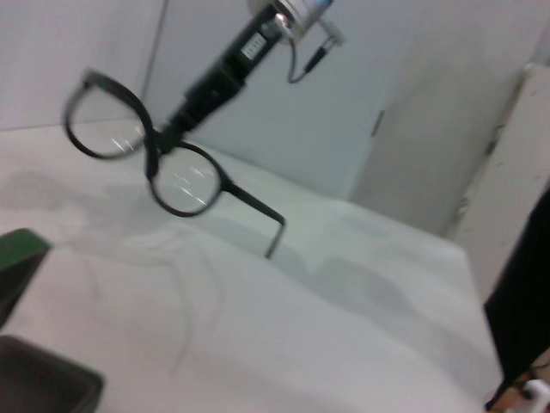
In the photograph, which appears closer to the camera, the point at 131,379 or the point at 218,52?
the point at 131,379

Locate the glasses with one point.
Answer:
(150, 156)

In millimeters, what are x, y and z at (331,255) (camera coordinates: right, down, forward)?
(70, 53, 593)

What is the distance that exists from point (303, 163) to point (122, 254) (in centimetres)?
45.3

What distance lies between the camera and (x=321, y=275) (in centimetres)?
52.9

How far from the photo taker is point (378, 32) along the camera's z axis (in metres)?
0.766

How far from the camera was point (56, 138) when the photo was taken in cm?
66.3

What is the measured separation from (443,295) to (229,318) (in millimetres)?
293

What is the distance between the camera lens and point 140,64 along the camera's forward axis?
84.3 cm

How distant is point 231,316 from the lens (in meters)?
0.400

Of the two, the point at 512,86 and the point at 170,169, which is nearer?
the point at 170,169

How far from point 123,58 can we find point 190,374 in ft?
1.957

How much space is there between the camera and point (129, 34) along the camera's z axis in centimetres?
78.1

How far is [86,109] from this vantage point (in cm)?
75.4

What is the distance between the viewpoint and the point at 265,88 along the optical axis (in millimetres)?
828

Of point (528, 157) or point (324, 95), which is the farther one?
point (528, 157)

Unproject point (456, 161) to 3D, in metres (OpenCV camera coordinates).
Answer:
(0.627, -0.159, 1.763)

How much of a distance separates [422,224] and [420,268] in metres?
1.248
